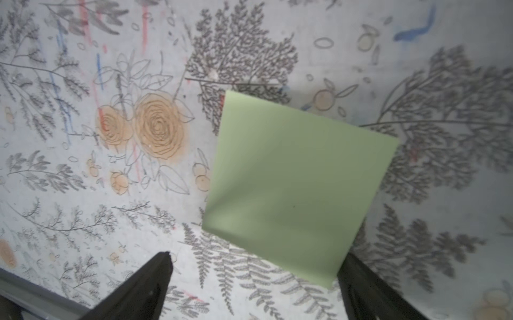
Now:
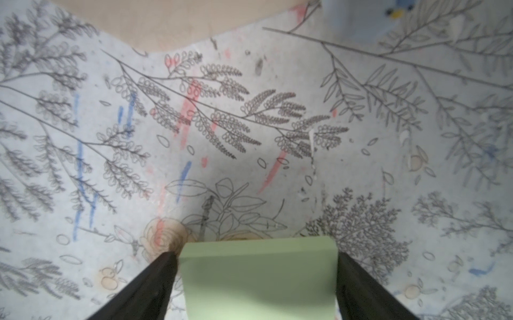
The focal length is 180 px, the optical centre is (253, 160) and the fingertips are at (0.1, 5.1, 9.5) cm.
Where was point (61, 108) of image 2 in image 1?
[37, 54]
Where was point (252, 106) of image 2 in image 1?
out of view
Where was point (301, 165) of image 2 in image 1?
[160, 10]
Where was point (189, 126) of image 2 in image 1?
[88, 25]
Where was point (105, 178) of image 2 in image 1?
[67, 91]
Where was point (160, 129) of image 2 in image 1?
[76, 38]
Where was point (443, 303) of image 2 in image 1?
[376, 101]
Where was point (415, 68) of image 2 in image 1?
out of view
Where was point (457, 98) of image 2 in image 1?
out of view
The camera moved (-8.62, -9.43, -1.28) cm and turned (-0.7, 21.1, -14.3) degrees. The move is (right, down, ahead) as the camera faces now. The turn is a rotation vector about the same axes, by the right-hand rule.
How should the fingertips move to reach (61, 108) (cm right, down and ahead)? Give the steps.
Match in image 1: (37, 54)
Lens distortion: small
Corrected for the turn = (37, 54) rotated by (0.7, -21.1, 14.3) degrees = (-192, -155)
Disparity in y = -155 - 108 = -263 px
Pixels from centre = -155 - 160 = -315 px
Depth = (focal length * move down - pixels from centre * move ahead) / disparity = (180 * (-9.43) - (-315) * (-1.28)) / (-263) = (-1697.4 - 403.2) / (-263) = -2100.6 / (-263) = 8.0 cm
Right of the camera = (x - centre x) * depth / focal length = (61 - 253) * 8.0 / 180 = -8.5 cm
Down from the camera = (y - centre y) * depth / focal length = (108 - 160) * 8.0 / 180 = -2.3 cm
From the fingertips = (right, down, depth) - fingertips = (-8.5, -2.3, 8.0) - (0.1, 5.1, 9.5) = (-8.6, -7.4, -1.5) cm
Is that point where the fingertips would close? no
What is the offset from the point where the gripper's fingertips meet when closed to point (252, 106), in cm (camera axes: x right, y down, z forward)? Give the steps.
Match in image 1: out of view, so can't triangulate
Estimated depth ≈ 8.3 cm
Right of the camera ≈ -0.1 cm
Down from the camera ≈ -2.3 cm
From the fingertips = (right, down, depth) - fingertips = (-0.1, -2.3, 8.3) - (0.1, 5.1, 9.5) = (-0.2, -7.4, -1.2) cm
Is that point where the fingertips would close? no
